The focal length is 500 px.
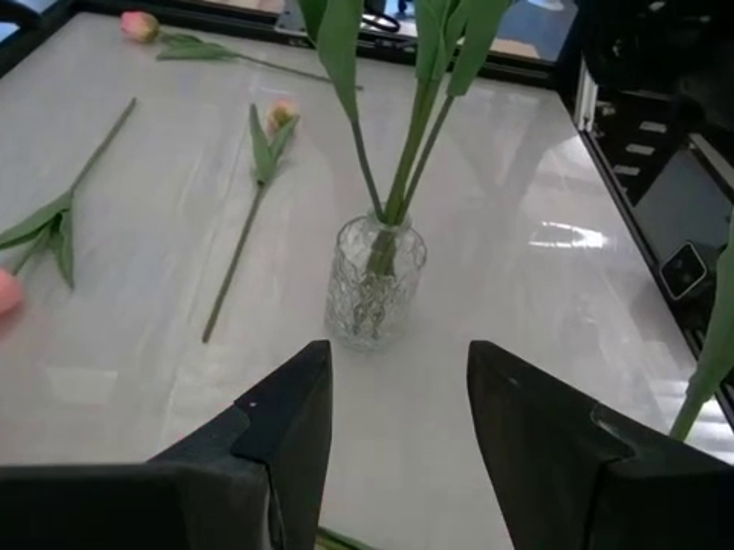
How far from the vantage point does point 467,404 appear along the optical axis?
363 millimetres

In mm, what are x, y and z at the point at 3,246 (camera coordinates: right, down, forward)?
(-278, -22, 368)

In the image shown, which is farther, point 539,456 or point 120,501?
point 539,456

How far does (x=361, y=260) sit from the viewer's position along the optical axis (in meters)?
0.327

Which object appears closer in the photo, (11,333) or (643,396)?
(11,333)

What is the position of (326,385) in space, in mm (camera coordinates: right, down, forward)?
(-7, 20, 89)

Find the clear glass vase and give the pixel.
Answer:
(376, 275)

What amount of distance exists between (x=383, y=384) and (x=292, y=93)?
417 millimetres

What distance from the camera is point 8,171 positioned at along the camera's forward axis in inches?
17.25

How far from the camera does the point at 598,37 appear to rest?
13.93 inches

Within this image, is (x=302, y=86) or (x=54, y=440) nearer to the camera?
(x=54, y=440)

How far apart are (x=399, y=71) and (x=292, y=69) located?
0.523ft

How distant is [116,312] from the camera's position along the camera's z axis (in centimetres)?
36.0

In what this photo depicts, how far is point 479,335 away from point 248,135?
332mm

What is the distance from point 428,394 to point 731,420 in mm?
250

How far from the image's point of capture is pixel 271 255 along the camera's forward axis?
1.404 ft

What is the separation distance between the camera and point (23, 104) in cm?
51.0

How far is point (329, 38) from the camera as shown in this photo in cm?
21.6
